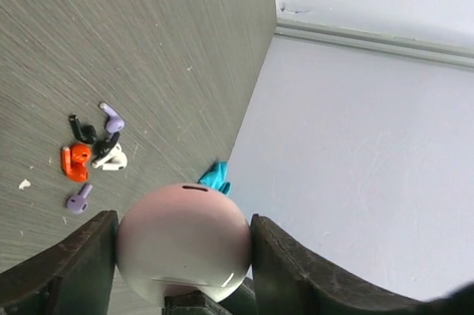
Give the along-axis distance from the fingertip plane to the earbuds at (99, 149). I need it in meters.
0.151
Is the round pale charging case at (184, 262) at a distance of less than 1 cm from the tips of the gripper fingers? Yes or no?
no
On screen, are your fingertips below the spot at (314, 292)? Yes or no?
no
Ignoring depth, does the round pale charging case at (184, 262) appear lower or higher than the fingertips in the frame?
lower
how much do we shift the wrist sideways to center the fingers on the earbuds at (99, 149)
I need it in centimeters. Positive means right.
-7.3
